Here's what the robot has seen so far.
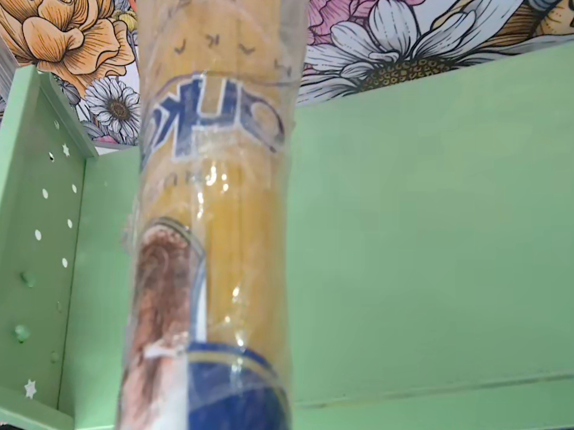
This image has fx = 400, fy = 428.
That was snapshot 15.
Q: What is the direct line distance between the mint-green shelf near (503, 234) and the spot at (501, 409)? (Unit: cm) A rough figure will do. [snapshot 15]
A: around 16 centimeters
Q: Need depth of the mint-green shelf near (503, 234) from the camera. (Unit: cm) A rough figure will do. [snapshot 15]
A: around 24 centimeters
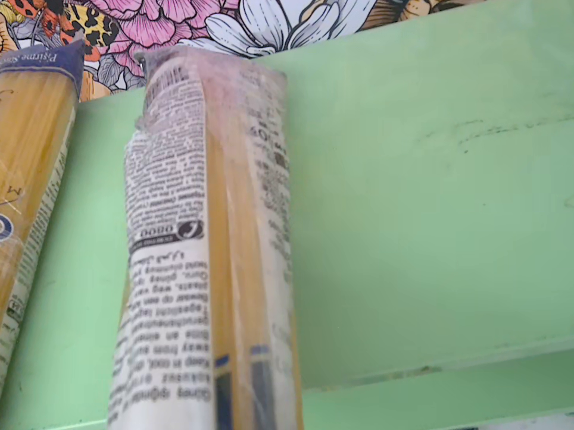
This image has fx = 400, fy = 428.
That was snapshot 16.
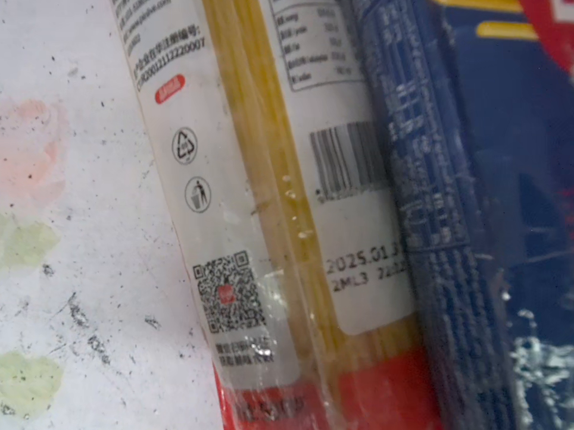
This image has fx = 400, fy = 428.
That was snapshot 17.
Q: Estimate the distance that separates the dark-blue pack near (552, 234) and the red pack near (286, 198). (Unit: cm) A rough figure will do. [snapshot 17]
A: around 7 centimeters
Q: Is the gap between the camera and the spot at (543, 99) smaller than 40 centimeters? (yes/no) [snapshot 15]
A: yes
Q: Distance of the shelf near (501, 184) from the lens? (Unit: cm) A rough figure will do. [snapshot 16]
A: around 21 centimeters
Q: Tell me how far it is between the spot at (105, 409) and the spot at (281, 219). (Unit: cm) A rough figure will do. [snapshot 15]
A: around 18 centimeters
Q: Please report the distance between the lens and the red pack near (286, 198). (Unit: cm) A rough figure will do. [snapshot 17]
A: around 12 centimeters
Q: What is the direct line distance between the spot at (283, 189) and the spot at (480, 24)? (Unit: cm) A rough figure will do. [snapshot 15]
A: around 46 centimeters
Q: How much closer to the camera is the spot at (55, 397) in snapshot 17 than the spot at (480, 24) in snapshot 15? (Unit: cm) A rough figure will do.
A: 32 centimeters
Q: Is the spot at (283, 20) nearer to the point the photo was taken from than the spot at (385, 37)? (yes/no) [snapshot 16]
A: no
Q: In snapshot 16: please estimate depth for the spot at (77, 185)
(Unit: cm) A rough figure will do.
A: around 21 centimeters
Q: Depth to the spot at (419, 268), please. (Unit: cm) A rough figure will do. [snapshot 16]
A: around 18 centimeters
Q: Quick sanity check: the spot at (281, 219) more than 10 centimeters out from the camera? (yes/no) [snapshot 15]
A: no
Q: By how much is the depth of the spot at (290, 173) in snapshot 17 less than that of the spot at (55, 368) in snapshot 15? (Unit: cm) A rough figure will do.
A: 7 centimeters
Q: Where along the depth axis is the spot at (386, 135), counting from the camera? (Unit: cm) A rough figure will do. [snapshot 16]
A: around 23 centimeters
